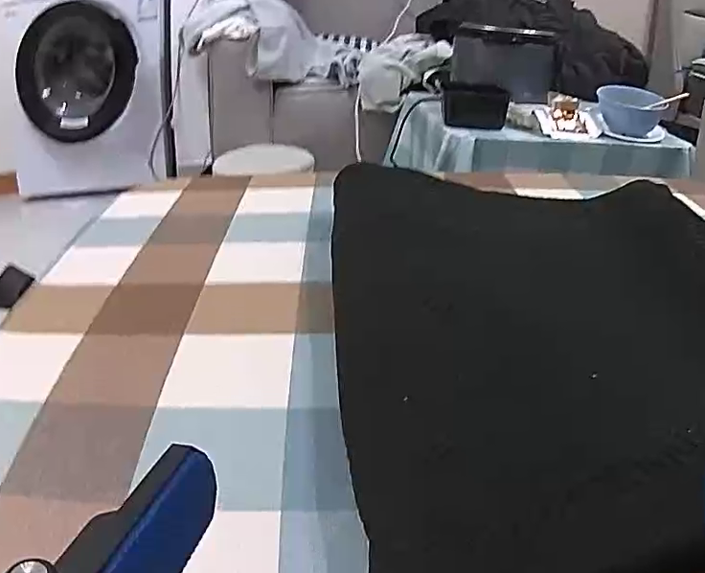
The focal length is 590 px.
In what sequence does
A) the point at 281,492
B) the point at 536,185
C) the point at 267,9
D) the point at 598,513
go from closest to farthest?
the point at 598,513
the point at 281,492
the point at 536,185
the point at 267,9

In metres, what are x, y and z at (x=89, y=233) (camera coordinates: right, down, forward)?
(-0.225, -0.043, 0.464)

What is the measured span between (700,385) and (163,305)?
310 mm

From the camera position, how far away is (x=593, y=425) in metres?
0.236

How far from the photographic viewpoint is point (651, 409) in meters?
0.242

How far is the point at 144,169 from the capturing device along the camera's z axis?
1.945 metres

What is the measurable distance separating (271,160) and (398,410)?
4.722 feet

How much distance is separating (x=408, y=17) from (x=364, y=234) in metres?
2.170

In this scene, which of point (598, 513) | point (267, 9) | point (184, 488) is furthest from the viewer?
point (267, 9)

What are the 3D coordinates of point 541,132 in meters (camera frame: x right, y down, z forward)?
(0.392, -0.327, 1.164)

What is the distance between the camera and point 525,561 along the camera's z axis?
6.90 inches

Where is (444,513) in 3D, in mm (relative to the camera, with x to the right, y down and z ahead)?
(31, 81, 197)

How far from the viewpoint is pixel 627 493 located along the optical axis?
0.200 metres

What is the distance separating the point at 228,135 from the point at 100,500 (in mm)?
1644

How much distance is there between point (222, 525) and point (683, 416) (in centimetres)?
20.6

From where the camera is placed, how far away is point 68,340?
319mm

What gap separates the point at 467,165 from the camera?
3.777 feet

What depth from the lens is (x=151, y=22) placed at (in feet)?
5.683

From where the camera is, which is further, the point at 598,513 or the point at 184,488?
the point at 598,513

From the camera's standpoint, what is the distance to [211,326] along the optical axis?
1.101ft

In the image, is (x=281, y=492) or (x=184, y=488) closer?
(x=184, y=488)

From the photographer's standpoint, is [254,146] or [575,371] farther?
[254,146]

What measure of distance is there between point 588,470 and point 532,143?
3.364ft
